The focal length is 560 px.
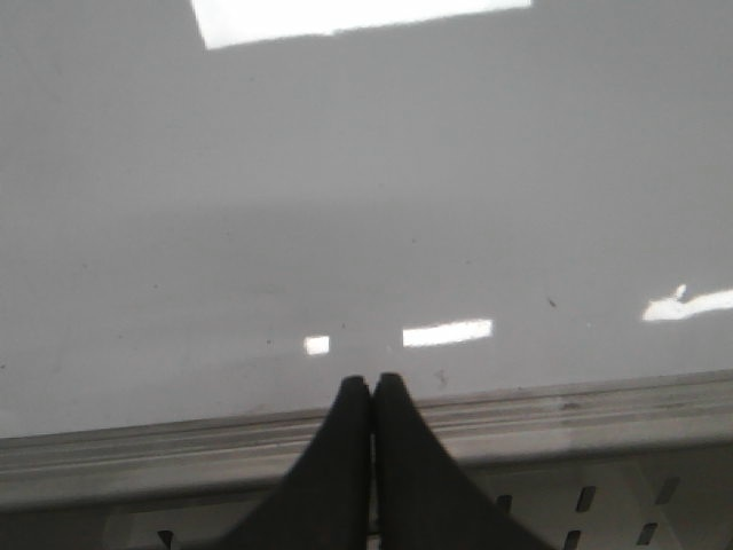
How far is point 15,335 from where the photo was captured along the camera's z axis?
6.37 inches

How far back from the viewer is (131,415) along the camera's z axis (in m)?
0.161

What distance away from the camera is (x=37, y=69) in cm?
16.7

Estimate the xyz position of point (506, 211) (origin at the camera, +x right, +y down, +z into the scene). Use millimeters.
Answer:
(40, -15, 166)

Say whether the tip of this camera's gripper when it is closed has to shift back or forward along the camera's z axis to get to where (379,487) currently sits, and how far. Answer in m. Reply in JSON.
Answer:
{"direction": "back", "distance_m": 0.033}

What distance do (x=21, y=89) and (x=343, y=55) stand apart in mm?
96

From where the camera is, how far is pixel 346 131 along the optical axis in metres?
0.167

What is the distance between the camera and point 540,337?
165 mm

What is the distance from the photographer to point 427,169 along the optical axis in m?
0.167

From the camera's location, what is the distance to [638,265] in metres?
0.166

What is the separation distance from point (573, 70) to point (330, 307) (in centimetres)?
10.2

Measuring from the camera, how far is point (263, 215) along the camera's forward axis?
16.5 centimetres

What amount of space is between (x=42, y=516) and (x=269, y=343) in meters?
0.081

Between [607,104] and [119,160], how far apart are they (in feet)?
0.478

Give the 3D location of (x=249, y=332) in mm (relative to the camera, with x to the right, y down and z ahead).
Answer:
(-35, 20, 163)

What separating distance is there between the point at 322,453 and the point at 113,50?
14.3 cm

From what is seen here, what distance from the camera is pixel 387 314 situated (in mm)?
164

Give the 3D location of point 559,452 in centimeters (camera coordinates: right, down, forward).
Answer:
(5.3, 5.3, 15.8)

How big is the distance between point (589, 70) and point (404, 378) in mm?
107

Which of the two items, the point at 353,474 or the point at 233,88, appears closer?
the point at 353,474

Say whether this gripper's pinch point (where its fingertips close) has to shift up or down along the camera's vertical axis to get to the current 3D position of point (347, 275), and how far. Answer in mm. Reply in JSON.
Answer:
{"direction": "up", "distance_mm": 28}

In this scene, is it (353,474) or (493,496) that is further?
(493,496)

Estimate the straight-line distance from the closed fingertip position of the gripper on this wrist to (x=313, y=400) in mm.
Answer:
49

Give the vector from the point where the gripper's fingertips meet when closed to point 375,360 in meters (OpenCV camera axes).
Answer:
(0.000, -0.003, 0.046)
